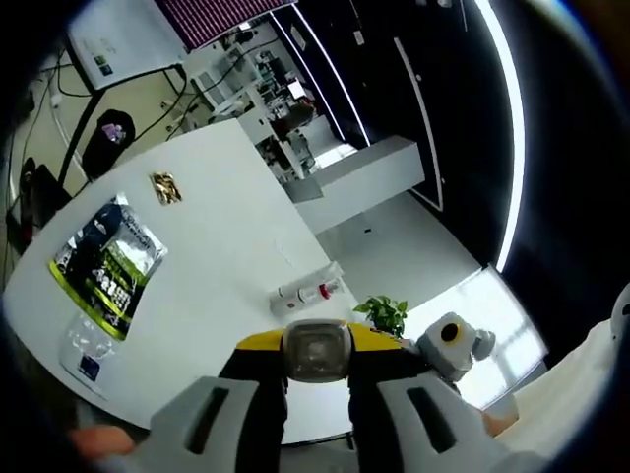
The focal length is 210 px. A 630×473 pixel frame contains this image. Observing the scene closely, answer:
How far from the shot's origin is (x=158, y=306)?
19.3 centimetres

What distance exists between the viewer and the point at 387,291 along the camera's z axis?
2816mm

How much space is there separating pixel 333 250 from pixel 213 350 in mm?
3529

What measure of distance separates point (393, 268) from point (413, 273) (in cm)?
34.0

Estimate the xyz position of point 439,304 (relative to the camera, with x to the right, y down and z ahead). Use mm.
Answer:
(1628, 902, 2352)

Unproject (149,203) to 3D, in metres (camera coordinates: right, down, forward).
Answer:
(-0.264, -0.052, 0.241)

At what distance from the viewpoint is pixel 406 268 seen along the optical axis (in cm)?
292.5

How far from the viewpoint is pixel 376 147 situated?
3.13 meters

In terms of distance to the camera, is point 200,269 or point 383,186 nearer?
point 200,269

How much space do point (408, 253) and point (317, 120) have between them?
3.97m

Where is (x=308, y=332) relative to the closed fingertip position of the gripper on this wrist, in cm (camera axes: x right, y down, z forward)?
(-0.2, -1.0, -4.2)

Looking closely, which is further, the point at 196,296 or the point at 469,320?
the point at 469,320

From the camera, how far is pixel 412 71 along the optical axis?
1738 mm

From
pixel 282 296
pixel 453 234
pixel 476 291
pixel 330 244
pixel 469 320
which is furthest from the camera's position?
pixel 330 244

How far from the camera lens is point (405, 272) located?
2887 mm

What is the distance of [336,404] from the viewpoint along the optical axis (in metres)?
0.47

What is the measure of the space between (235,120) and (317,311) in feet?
3.22

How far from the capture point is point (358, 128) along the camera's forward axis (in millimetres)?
4694

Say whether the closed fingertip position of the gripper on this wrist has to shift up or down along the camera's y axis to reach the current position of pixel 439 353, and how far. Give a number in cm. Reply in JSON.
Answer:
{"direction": "down", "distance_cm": 7.7}

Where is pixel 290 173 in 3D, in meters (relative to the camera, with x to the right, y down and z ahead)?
(-0.446, -1.011, 3.220)

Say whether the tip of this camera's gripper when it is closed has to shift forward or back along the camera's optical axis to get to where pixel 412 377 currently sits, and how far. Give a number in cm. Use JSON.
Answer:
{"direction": "back", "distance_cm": 6.9}

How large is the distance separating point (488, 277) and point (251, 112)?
12.228 feet

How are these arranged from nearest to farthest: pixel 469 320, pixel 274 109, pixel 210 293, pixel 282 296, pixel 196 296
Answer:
pixel 196 296 < pixel 210 293 < pixel 282 296 < pixel 469 320 < pixel 274 109

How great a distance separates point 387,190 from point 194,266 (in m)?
3.23

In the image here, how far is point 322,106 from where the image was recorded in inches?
182.91

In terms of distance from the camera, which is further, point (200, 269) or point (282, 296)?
point (282, 296)

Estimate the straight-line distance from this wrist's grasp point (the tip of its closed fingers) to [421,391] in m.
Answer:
0.09
